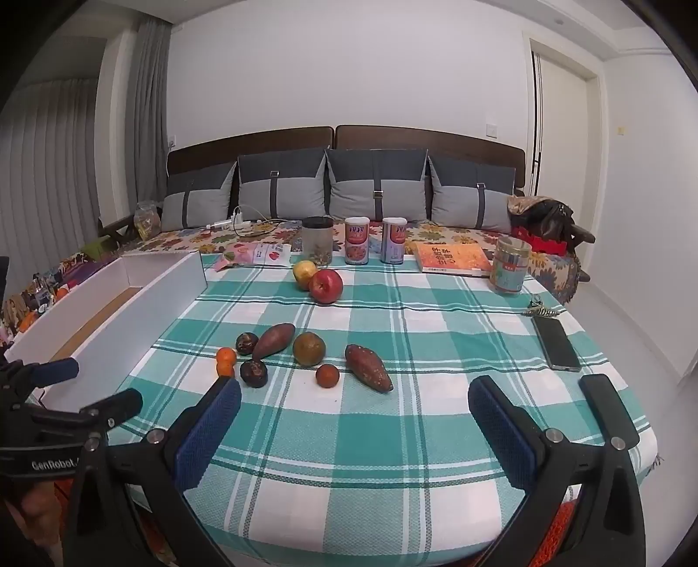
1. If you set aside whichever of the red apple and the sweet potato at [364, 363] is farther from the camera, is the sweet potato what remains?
yes
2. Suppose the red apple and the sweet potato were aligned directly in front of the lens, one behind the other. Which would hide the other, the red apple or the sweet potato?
the sweet potato
